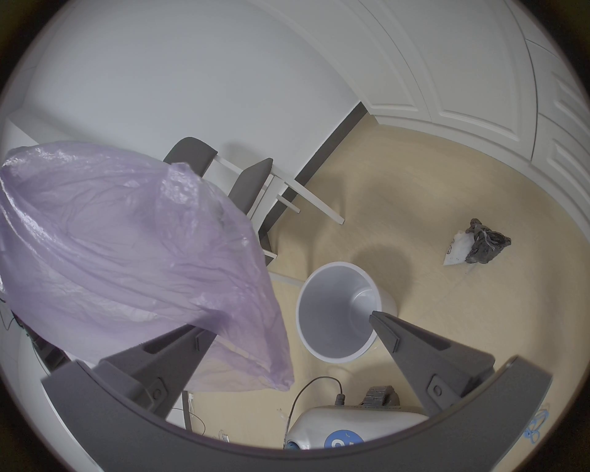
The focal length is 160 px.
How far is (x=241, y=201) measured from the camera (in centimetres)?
49.1

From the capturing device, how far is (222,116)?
69.9 centimetres

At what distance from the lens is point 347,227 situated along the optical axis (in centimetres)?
68.5

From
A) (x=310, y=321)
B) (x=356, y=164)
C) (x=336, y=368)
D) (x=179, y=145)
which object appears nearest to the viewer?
(x=310, y=321)

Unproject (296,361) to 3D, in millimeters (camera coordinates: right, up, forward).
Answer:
(5, -552, 588)

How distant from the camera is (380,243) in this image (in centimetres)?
54.0

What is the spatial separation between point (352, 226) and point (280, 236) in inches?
21.35

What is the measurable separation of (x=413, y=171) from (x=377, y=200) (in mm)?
193

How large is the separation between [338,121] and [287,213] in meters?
0.719

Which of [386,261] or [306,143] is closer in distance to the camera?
[386,261]

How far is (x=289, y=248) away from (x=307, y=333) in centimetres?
60.6

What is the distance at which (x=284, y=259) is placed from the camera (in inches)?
37.39

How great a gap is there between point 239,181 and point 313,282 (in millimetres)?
525

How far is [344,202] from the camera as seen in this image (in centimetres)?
75.8

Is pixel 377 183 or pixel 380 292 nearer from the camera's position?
pixel 380 292

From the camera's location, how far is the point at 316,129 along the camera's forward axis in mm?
888

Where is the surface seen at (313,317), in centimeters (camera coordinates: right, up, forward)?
(5.5, -23.4, 42.5)

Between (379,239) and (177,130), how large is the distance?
1140 mm

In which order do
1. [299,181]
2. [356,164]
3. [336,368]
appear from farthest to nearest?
1. [299,181]
2. [356,164]
3. [336,368]

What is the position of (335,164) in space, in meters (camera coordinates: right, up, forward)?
(0.252, 0.445, 0.926)

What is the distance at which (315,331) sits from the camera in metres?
0.393

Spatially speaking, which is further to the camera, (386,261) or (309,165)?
(309,165)

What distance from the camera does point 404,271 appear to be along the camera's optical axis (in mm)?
441
